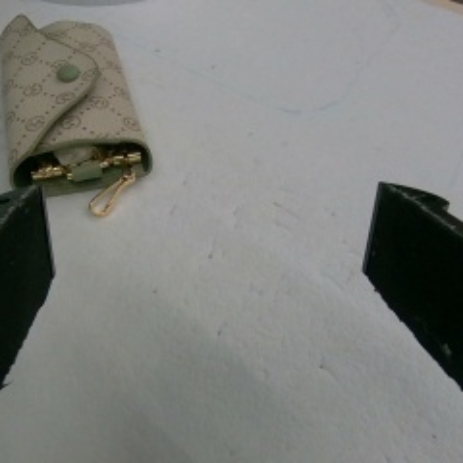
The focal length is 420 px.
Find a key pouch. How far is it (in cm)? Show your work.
Location: (78, 145)
Endpoints: (7, 119), (134, 110)
Apparent size = sqrt((134 - 7)^2 + (119 - 110)^2) = 127 px
Physical size: about 5.6 cm
Depth = focal length * physical size / apparent size = 420 * 5.6 / 127 = 18.5 cm
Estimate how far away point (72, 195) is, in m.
0.187
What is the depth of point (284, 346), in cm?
15.1
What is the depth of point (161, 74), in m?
0.249
